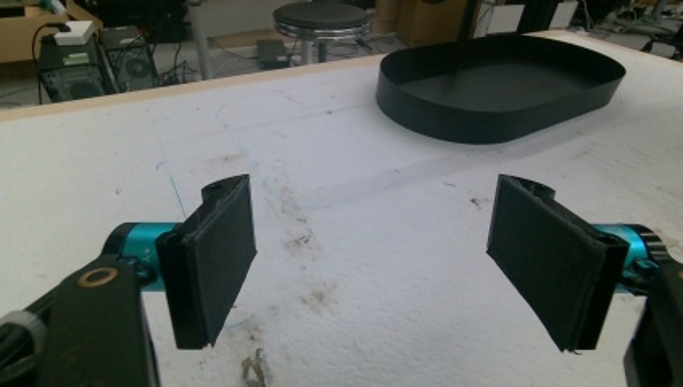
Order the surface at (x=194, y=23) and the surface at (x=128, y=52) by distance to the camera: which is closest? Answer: The surface at (x=128, y=52).
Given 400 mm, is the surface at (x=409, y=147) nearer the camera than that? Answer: Yes.
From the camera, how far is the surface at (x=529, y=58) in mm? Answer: Approximately 461 mm.
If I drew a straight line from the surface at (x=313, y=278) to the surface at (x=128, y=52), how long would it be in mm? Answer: Approximately 1533 mm.
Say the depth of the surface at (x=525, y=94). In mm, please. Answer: Approximately 382 mm.
